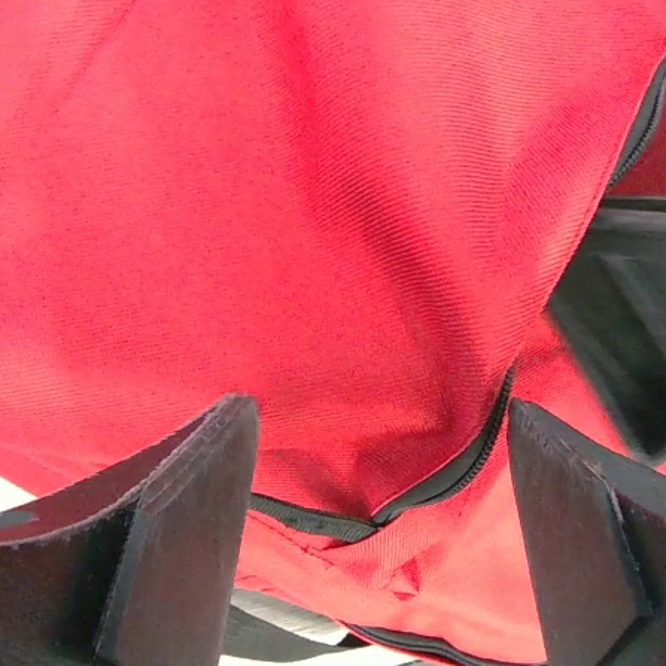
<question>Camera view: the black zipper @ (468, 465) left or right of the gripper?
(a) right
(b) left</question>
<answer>a</answer>
